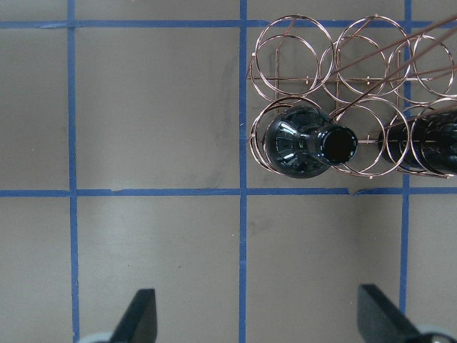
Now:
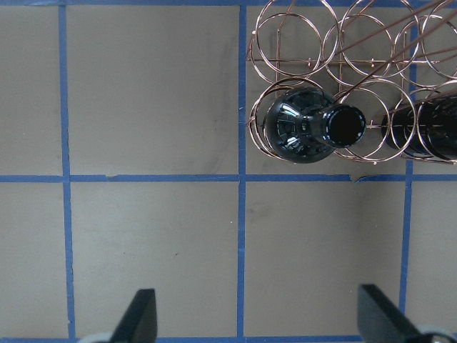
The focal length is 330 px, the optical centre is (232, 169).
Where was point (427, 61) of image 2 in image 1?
[419, 79]
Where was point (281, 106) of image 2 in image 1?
[280, 124]
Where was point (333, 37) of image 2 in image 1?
[329, 57]
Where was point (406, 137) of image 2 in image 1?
[401, 152]
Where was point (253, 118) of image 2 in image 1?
[253, 135]
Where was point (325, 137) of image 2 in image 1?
[319, 155]
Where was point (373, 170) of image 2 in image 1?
[370, 183]
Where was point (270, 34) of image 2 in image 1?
[269, 54]
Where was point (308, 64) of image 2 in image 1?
[306, 82]
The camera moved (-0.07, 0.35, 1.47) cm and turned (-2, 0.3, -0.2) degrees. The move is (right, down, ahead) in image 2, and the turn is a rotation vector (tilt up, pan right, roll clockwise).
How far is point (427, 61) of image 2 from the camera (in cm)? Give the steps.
Match in image 1: (419, 79)
Lens distortion: small
With the camera's turn undone = (419, 79) rotated by (2, -0.3, 0.2) degrees = (419, 67)
Shift in x = 419 − 427 = -8 px, too small to triangulate
Depth by eye ≈ 44.7 cm
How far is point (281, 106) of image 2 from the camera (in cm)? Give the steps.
Match in image 1: (280, 124)
Lens distortion: small
With the camera's turn undone = (280, 124) rotated by (2, -0.3, 0.2) degrees = (279, 112)
Shift in y = 112 − 106 = 6 px, too small to triangulate
Depth by eye ≈ 30.1 cm
